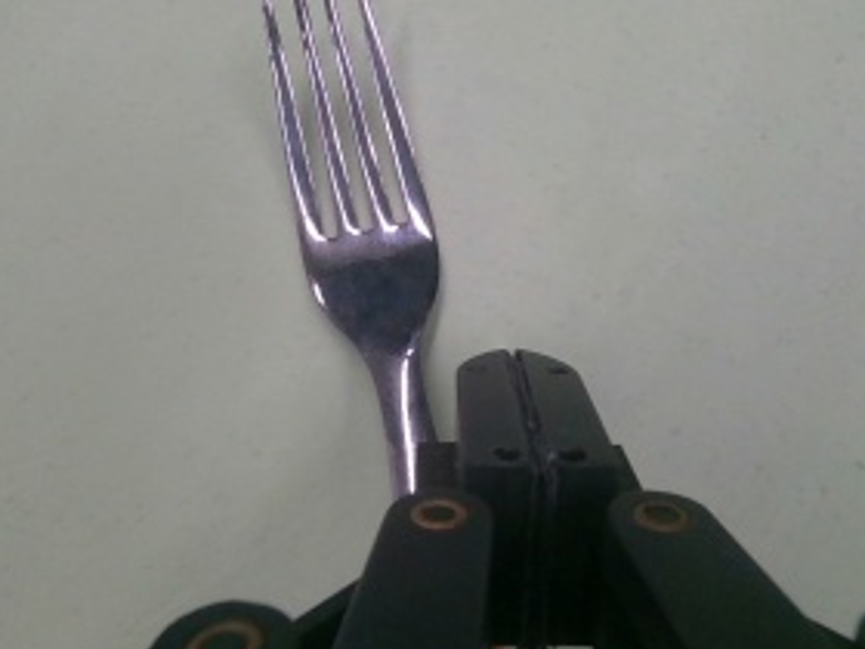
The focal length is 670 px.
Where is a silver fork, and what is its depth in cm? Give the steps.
Position in the image: (372, 254)
Opposite edges: (305, 255), (432, 226)
Span in pixels = √((432 − 305)² + (255 − 226)²) = 130 px
Physical span ≈ 2.4 cm
Depth = focal length × physical span / span in pixels = 670 × 2.4 / 130 = 12.4 cm
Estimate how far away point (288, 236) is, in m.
0.125
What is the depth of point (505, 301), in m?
0.123
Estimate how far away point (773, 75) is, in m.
0.134
